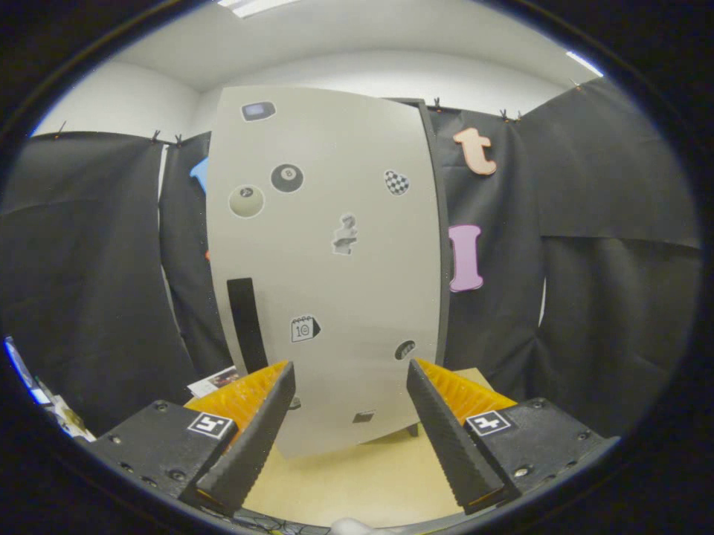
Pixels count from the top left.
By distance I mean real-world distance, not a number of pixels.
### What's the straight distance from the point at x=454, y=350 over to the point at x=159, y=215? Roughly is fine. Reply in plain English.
Just about 172 centimeters.

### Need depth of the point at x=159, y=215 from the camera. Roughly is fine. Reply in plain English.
Roughly 90 centimeters from the viewpoint.

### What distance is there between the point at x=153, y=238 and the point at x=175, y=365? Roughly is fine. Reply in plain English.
Just about 74 centimeters.

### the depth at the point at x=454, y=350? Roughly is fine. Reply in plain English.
I'd say 106 centimeters.

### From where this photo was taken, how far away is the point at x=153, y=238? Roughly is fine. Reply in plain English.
Depth: 85 centimeters.

